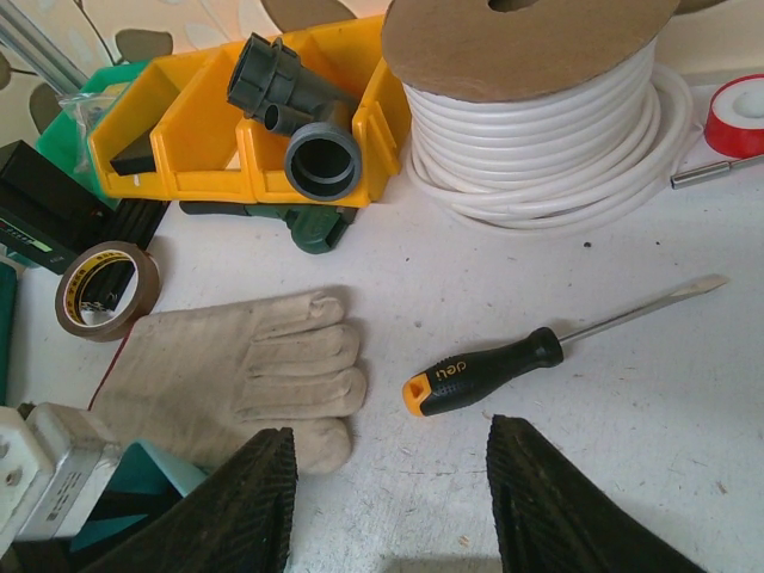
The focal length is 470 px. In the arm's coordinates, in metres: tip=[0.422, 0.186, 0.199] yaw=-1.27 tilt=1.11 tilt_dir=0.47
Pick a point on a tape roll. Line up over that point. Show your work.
Tape roll: pixel (115, 251)
Where the gripper would land: (507, 542)
Error right in the image ≈ -0.336 m
Error up in the image ≈ 0.258 m
Image right, in the arm's axes = (cos(yaw), sin(yaw)) = (cos(-1.27), sin(-1.27)) = (0.296, -0.955)
Image up, in the arm's axes = (-sin(yaw), cos(yaw)) = (0.955, 0.296)
Move = error right · image right + error up · image up = -0.336 · (0.296, -0.955) + 0.258 · (0.955, 0.296) = (0.147, 0.397) m
Target = tip + move = (0.422, 0.186) + (0.147, 0.397) = (0.569, 0.583) m
Distance to move = √(0.147² + 0.397²) = 0.423 m
Lined up before the move (within 0.02 m)? 0.423 ≥ 0.02, so no
